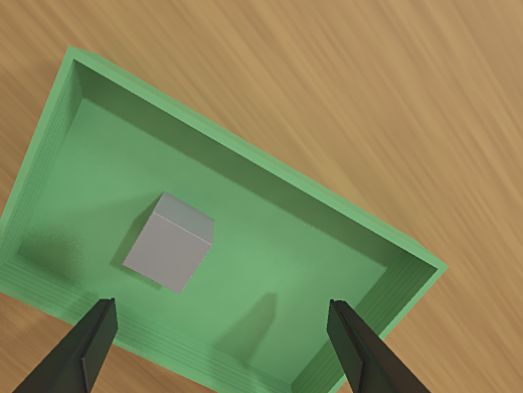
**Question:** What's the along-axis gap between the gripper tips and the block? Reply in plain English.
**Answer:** About 1.5 centimeters.

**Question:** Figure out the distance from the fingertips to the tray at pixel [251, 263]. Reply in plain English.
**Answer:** About 5.1 centimeters.

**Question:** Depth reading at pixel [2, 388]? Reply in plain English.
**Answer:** Depth: 23.5 centimeters.

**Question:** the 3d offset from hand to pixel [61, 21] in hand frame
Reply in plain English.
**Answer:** To get to pixel [61, 21]: 8.0 centimeters left, 13.1 centimeters up and 5.1 centimeters forward.

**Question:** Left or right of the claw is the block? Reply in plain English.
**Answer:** From what I can see, left.

